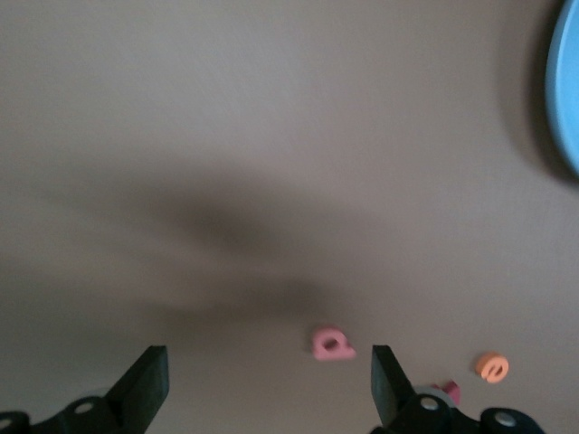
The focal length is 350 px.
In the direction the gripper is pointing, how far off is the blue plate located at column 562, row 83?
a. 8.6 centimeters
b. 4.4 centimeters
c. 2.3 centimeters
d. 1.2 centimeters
a
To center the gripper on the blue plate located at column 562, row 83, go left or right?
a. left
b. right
b
